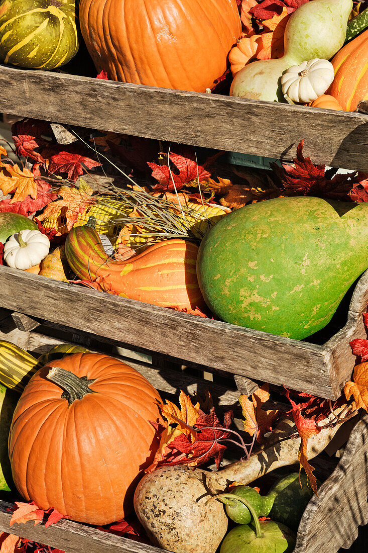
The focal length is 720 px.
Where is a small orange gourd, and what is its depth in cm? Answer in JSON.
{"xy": [139, 270], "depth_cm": 109.7}
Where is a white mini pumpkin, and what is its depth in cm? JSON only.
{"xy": [307, 80], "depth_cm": 101.9}
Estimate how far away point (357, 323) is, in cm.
95.0
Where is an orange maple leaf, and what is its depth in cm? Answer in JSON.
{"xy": [257, 413], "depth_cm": 111.6}
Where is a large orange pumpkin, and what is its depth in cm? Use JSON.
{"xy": [83, 436], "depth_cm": 106.9}
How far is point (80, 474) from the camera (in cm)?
107.1
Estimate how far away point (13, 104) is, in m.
1.17
